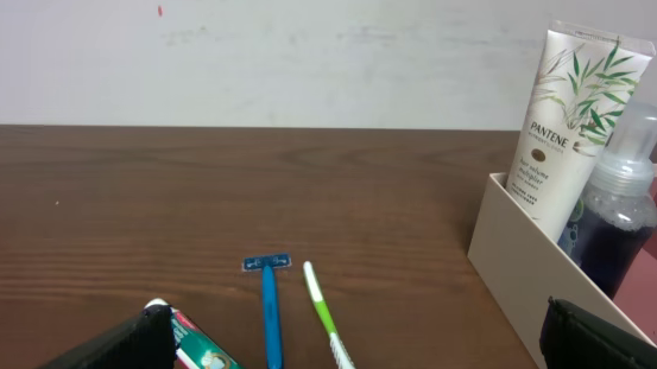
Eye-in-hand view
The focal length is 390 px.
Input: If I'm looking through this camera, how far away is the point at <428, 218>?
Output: Maybe 0.414 m.
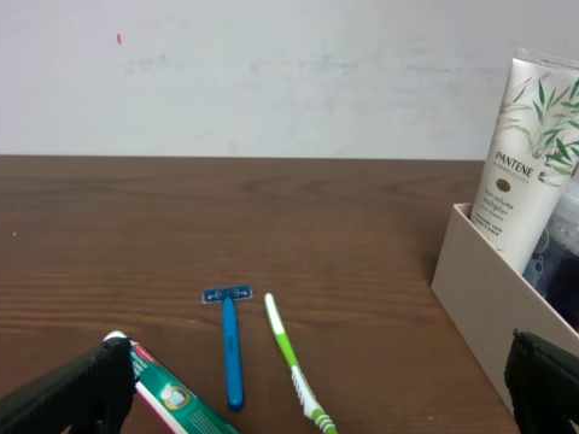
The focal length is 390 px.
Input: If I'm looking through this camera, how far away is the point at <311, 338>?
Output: Maybe 0.311 m.
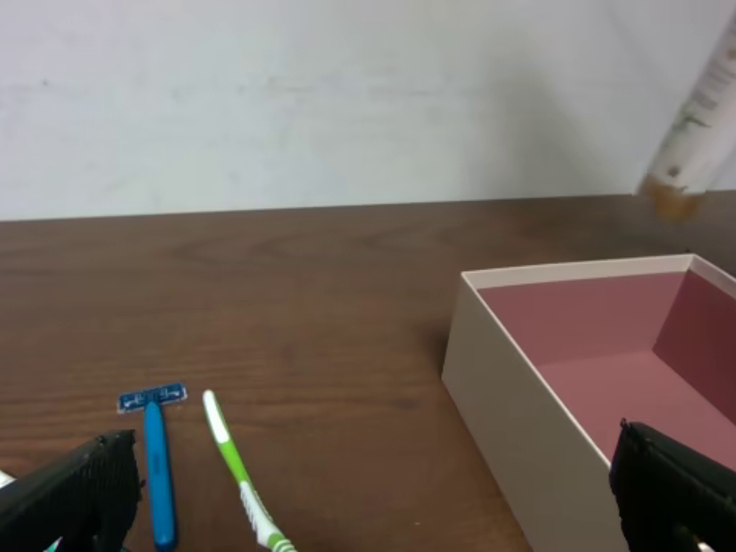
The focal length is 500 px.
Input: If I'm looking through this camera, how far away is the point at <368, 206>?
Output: Maybe 0.640 m.
